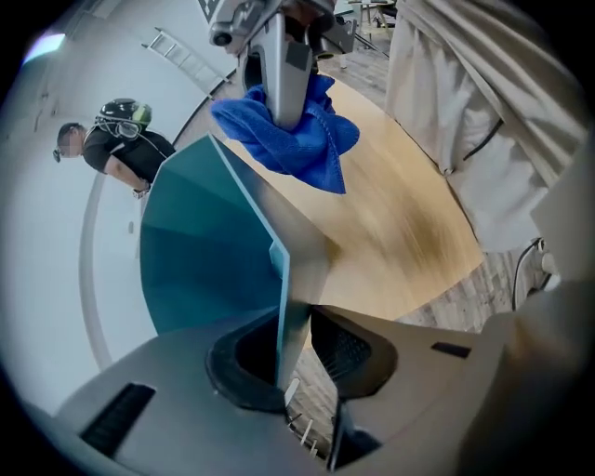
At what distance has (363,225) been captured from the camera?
0.317 metres

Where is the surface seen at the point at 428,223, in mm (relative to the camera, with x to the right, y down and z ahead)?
(303, -34, 262)

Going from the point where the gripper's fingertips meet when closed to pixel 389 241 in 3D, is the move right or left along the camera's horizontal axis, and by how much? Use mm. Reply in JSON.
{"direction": "right", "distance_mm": 202}

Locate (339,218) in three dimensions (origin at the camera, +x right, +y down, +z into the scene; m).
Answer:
(0.101, -0.050, 0.338)

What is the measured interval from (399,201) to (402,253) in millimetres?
123

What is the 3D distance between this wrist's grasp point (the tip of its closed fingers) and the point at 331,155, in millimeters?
136

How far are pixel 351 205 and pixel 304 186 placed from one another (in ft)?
0.452

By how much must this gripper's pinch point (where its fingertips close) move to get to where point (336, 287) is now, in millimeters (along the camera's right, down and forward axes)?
(85, 70, 224)

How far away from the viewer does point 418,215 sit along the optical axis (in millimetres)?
271

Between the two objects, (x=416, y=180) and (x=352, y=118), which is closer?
(x=416, y=180)

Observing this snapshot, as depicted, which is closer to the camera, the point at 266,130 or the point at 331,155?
the point at 266,130

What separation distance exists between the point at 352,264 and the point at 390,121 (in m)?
0.416

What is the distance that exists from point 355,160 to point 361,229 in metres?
0.181

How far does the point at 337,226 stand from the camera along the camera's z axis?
0.339 m

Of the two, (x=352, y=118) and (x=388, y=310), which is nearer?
(x=388, y=310)

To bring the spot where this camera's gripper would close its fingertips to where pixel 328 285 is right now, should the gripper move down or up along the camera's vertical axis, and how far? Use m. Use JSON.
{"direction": "down", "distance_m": 0.067}

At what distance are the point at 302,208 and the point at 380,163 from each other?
236 mm

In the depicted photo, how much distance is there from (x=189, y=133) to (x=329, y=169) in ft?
12.721

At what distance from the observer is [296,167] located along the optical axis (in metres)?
0.131

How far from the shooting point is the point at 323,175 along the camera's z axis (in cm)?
14.1

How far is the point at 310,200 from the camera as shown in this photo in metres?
0.365

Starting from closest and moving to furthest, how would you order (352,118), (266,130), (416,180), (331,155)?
1. (266,130)
2. (331,155)
3. (416,180)
4. (352,118)

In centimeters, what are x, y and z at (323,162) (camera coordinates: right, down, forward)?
(2.5, -7.6, 13.0)

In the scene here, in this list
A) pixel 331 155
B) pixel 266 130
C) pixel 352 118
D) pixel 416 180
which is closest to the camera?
pixel 266 130

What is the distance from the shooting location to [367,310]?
0.296 meters

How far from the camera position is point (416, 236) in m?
0.272

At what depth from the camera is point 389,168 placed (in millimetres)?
295
